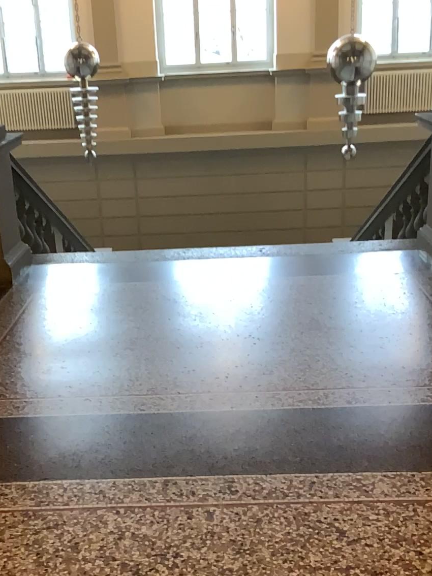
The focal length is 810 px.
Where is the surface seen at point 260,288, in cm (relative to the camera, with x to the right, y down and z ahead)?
(27, 1, 493)

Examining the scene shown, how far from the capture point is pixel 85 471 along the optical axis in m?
2.89

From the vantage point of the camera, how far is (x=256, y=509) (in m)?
2.63

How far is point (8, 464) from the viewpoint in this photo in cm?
297

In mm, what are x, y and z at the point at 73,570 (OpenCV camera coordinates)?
(-422, 840, 2339)

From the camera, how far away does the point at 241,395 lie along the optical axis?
3495mm

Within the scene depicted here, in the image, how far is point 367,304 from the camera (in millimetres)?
4578

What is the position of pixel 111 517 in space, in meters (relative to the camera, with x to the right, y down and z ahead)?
(-0.34, 0.75, 2.61)

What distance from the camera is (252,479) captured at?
281cm

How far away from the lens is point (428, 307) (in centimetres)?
450

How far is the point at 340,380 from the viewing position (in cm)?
362

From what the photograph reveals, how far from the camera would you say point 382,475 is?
281cm
